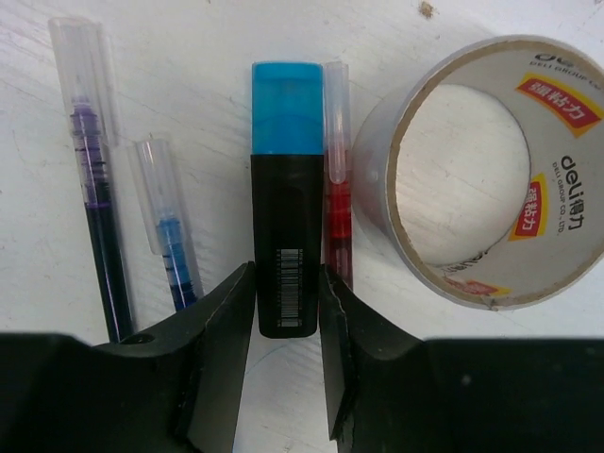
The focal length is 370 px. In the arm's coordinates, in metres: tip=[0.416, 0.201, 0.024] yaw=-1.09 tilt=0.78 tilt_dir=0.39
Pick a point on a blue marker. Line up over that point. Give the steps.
Blue marker: at (162, 207)
Where the gripper would land: (286, 273)
Error right in the image ≈ -0.049 m
Error up in the image ≈ 0.027 m
Image right, in the arm's axes = (cos(yaw), sin(yaw)) = (cos(-1.09), sin(-1.09)) = (0.462, -0.887)
Image up, in the arm's axes = (-sin(yaw), cos(yaw)) = (0.887, 0.462)
Move = error right × image right + error up × image up = -0.049 × (0.462, -0.887) + 0.027 × (0.887, 0.462) = (0.001, 0.056) m
Goal = tip + move = (0.416, 0.201) + (0.001, 0.056) = (0.417, 0.257) m
Length of the move = √(0.001² + 0.056²) = 0.056 m
Lined up before the move (within 0.02 m)? 0.056 ≥ 0.02, so no
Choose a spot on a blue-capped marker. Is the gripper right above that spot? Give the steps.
Blue-capped marker: at (288, 148)
Where the gripper would land: (286, 273)
Error right in the image ≈ 0.000 m
Error up in the image ≈ 0.048 m
Image right, in the arm's axes = (cos(yaw), sin(yaw)) = (cos(-1.09), sin(-1.09)) = (0.462, -0.887)
Image up, in the arm's axes = (-sin(yaw), cos(yaw)) = (0.887, 0.462)
Move = error right × image right + error up × image up = 0.000 × (0.462, -0.887) + 0.048 × (0.887, 0.462) = (0.043, 0.022) m
Goal = tip + move = (0.416, 0.201) + (0.043, 0.022) = (0.459, 0.223) m
Length of the move = √(0.043² + 0.022²) = 0.048 m
Lined up (within 0.02 m)? 0.048 ≥ 0.02, so no
